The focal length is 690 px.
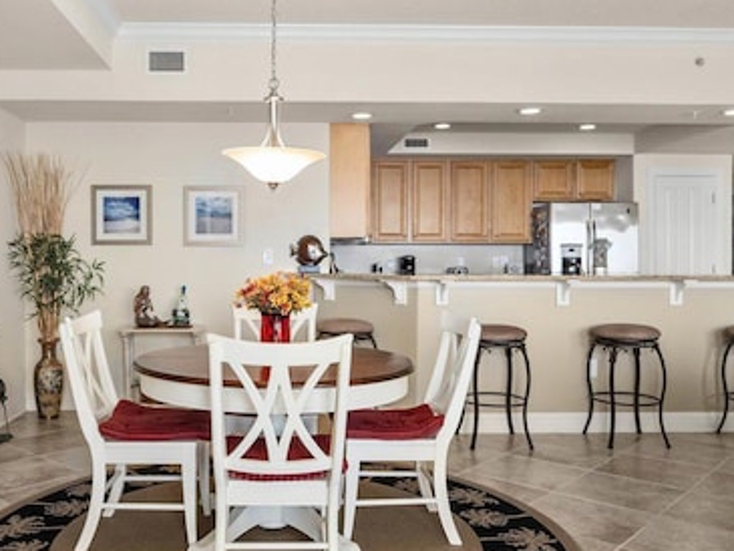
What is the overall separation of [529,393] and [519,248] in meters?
3.16

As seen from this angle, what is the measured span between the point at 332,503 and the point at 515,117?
388cm

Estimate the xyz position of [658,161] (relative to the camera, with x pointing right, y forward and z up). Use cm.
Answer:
(293, 741, 117)

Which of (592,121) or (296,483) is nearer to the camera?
(296,483)

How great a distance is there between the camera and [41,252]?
472 centimetres

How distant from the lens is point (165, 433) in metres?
2.73

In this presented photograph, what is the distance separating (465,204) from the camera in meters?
7.47

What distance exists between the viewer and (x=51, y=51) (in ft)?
13.2

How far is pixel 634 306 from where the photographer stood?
200 inches

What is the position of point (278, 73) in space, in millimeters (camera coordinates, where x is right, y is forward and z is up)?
(-602, 4579, 1358)

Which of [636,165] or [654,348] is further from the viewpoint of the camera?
[636,165]

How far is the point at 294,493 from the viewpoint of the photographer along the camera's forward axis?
2301 millimetres

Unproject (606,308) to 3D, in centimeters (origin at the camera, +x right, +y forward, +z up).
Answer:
(164, 502, -23)

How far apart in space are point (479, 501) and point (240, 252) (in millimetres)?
2766

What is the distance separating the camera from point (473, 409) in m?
4.76

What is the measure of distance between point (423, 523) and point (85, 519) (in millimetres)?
1513

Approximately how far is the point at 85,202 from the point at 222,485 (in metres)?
3.59

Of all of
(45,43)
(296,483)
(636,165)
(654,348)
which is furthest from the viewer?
(636,165)

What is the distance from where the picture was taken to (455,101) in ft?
15.8

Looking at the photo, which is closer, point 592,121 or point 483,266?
point 592,121

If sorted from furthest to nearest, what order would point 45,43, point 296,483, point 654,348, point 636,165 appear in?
1. point 636,165
2. point 654,348
3. point 45,43
4. point 296,483

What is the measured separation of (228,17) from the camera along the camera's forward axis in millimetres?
4350

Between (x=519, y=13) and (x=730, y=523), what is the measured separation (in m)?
3.05
